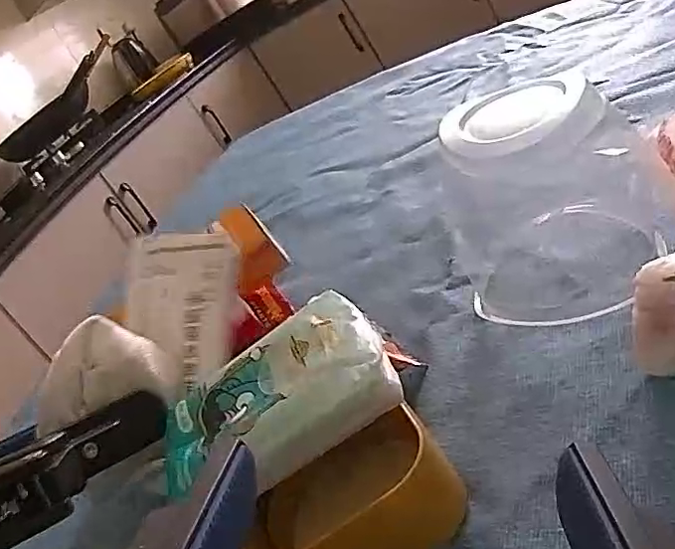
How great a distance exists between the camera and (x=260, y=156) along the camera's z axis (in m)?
0.612

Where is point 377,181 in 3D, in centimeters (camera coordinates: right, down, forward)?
(2.6, -6.1, 39.8)

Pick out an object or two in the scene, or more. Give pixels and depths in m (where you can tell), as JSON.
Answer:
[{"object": "yellow bowl", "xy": [365, 529], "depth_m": 0.150}, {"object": "clear plastic cup", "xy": [543, 212]}]

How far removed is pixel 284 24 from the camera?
5.665 ft

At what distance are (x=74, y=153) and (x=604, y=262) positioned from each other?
4.835 ft

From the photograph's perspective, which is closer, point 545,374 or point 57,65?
point 545,374

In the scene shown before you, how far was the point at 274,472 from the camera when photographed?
0.165m

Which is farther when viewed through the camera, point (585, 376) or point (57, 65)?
point (57, 65)

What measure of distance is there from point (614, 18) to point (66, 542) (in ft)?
1.680

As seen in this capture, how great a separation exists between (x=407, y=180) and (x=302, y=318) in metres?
0.196

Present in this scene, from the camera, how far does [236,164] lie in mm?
644

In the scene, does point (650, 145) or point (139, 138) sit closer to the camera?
point (650, 145)

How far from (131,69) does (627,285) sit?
6.697 ft

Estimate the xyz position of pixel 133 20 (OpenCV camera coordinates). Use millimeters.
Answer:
(-816, -987, 2149)

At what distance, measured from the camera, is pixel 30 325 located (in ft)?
3.478

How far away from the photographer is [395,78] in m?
0.581

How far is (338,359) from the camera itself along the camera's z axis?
17.0cm

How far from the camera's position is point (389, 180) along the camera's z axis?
0.388 m
